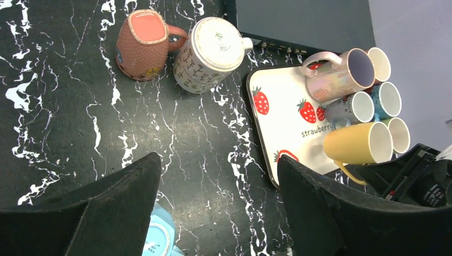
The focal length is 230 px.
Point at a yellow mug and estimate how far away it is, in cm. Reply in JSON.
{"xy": [356, 144], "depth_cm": 41.3}
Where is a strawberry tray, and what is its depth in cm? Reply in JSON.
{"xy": [292, 125], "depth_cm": 51.9}
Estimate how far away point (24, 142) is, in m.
0.32
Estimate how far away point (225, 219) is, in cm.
42.2
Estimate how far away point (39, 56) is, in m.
0.34
